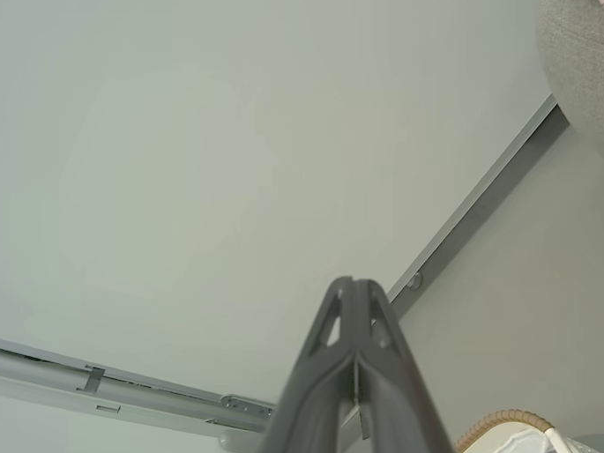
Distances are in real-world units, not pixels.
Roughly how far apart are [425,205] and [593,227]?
0.24 meters

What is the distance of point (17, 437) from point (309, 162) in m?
0.58

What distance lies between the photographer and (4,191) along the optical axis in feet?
2.03

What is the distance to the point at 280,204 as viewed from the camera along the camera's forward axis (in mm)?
672

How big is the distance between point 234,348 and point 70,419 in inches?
11.18

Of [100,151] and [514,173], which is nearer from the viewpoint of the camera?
[100,151]

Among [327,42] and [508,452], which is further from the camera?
[327,42]

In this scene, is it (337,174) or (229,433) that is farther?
(229,433)

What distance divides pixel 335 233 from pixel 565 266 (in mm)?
340

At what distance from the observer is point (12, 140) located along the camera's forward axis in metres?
0.59

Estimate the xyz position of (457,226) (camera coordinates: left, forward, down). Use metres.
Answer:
(-0.294, 0.796, 0.002)

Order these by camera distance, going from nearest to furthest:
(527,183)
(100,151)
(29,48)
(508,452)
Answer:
(508,452) → (29,48) → (100,151) → (527,183)

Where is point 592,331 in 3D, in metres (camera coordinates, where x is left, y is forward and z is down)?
(-0.352, 0.483, 0.127)

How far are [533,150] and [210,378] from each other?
735 mm

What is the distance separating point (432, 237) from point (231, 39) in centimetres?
42.7

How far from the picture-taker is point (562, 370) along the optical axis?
498 mm

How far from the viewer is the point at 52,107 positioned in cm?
57.3

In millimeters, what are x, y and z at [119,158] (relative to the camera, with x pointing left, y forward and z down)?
(247, 620, -92)

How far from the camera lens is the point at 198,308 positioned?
77.1 centimetres

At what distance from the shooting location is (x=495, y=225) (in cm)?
71.0

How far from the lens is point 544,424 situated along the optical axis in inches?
13.85

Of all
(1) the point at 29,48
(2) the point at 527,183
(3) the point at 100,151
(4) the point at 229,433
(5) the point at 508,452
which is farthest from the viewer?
(4) the point at 229,433

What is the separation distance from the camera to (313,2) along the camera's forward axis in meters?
0.53
